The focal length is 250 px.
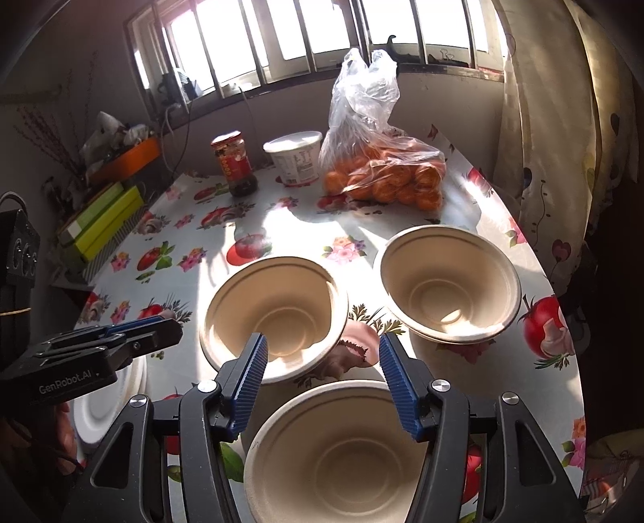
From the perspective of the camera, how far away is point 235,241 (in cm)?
37.5

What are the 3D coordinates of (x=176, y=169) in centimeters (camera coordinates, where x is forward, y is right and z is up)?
(69.3, -49.9, 35.5)

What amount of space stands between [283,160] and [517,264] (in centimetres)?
41.8

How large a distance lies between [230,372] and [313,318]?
0.500 ft

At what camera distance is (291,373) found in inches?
6.14

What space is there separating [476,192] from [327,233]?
245mm

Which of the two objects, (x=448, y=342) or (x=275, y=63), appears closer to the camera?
(x=448, y=342)

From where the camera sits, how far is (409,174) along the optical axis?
0.323 metres

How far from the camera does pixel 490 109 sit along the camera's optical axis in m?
0.422

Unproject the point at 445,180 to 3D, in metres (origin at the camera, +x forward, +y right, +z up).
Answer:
(0.377, 0.220, 0.164)

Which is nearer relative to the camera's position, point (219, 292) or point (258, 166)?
point (219, 292)

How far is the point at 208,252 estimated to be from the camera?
1.220 ft

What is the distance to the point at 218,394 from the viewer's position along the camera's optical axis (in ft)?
0.240

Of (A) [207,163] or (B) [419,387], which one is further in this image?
(A) [207,163]

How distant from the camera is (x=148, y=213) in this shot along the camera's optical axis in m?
0.508

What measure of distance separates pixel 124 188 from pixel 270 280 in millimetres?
713

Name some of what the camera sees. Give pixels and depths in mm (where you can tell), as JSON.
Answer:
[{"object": "white tub", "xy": [296, 157], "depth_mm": 425}, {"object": "curtain", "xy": [564, 141]}, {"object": "dark jar", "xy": [236, 163], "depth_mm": 445}]

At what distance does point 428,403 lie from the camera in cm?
7.0
